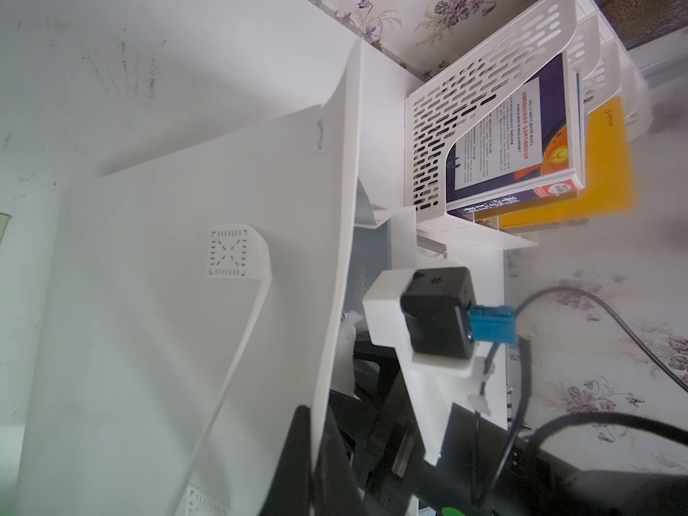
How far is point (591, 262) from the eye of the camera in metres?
0.744

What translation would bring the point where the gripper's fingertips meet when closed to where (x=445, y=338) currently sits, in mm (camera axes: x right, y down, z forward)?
(55, -16, 40)

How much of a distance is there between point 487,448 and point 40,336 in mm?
373

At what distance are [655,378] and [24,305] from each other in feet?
3.358

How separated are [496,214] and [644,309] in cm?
42.7

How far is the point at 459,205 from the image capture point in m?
0.513

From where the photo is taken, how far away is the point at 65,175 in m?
0.280

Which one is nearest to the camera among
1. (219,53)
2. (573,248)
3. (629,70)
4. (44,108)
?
(44,108)

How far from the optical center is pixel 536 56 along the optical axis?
432mm

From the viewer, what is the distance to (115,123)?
1.024 feet

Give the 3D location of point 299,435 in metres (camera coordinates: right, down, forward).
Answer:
(-0.013, 0.045, 0.078)

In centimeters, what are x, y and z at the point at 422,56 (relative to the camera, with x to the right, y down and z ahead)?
(16.9, -41.8, 65.7)

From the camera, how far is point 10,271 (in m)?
0.248

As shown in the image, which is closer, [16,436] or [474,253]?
[16,436]

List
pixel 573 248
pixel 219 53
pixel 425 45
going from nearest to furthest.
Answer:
1. pixel 219 53
2. pixel 425 45
3. pixel 573 248

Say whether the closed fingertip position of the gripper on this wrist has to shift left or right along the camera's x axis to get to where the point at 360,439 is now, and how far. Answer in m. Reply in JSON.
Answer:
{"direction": "right", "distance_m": 0.019}

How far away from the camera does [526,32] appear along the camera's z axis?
1.458 ft

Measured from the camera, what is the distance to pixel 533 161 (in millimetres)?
435

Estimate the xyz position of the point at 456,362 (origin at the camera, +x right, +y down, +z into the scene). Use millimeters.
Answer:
(50, 44, 138)

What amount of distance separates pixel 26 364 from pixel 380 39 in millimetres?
747

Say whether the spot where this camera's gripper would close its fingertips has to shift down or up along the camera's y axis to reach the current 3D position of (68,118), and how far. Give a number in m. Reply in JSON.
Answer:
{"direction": "up", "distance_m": 0.194}

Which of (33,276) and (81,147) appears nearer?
(33,276)

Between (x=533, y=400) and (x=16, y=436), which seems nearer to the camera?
(x=16, y=436)

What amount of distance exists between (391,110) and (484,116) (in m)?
0.177

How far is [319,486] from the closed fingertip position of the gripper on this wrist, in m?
0.029

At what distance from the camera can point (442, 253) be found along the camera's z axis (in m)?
0.516

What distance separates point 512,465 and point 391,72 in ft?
2.111
